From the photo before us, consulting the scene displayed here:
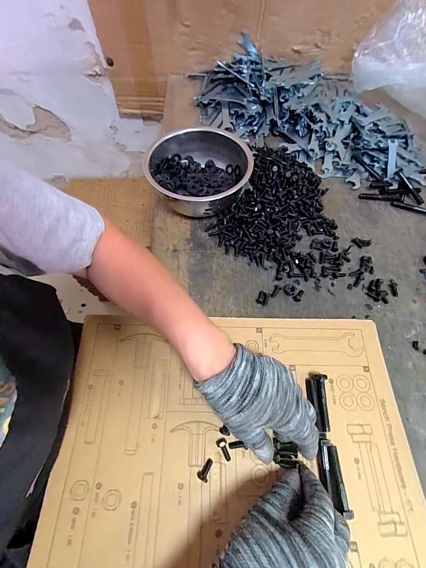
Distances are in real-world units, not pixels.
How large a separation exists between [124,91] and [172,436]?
79.7 cm

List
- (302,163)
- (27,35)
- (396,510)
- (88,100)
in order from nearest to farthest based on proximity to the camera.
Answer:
(396,510) → (302,163) → (27,35) → (88,100)

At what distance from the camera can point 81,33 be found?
58.3 cm

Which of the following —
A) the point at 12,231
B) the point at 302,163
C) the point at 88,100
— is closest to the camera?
the point at 12,231

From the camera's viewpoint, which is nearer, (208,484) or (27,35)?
(208,484)

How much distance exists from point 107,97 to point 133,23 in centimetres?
18.7

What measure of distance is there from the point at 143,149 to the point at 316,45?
1.774 feet

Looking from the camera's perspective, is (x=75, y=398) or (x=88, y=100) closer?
(x=75, y=398)

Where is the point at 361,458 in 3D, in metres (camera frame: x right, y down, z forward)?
(0.162, 0.190, 0.288)

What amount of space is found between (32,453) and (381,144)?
0.714 m

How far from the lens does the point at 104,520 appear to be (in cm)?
25.8

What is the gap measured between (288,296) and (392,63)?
0.624 meters

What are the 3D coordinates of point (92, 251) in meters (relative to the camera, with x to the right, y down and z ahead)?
(-0.131, -0.036, 0.287)

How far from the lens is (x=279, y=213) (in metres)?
0.454

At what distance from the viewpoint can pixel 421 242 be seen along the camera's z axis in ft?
1.502

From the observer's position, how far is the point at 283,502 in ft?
0.773

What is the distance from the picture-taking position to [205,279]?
0.406m

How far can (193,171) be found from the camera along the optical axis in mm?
490

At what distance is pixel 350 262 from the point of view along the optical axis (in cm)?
42.4

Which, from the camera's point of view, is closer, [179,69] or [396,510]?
[396,510]

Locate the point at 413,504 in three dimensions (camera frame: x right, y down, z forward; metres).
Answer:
(0.205, 0.226, 0.272)

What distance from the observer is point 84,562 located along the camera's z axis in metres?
0.244

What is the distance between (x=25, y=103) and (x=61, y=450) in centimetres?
86.7
